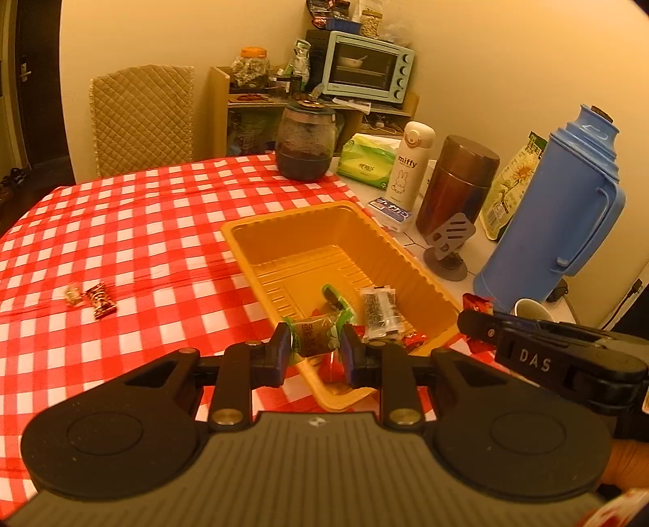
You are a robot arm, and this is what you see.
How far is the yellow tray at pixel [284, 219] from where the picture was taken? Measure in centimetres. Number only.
42.0

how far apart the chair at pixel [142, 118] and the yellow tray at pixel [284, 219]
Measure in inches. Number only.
37.5

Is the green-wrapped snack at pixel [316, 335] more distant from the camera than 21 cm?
no

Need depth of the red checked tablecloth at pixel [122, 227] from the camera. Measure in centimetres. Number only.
44.0

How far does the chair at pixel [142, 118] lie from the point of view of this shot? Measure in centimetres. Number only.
94.8

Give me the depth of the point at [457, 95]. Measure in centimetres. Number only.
103.7

